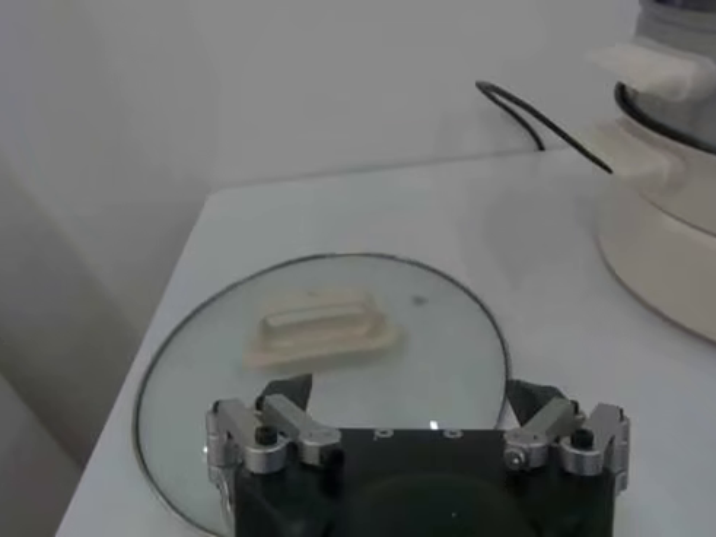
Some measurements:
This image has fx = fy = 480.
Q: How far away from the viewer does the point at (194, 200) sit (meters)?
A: 0.645 meters, roughly.
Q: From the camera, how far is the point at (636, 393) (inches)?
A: Approximately 12.7 inches.
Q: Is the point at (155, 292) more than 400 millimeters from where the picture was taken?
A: Yes
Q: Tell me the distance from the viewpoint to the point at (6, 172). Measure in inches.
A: 23.5 inches or so.
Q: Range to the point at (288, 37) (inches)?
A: Estimated at 21.4 inches.
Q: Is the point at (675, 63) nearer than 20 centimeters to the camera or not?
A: No
